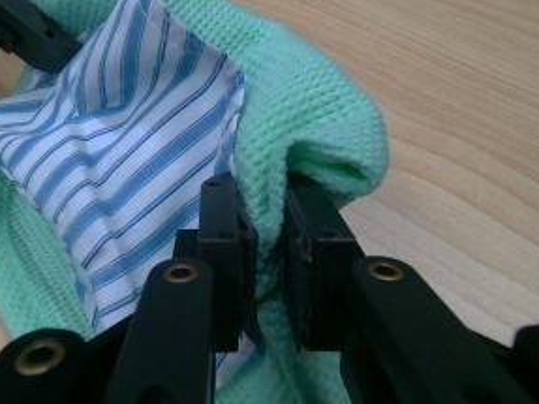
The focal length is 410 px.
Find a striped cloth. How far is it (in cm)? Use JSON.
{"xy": [107, 141], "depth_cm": 12.4}
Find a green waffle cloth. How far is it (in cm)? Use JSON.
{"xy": [310, 128], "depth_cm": 9.2}
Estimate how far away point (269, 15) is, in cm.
20.9
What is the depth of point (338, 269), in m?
0.07
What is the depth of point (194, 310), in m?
0.06
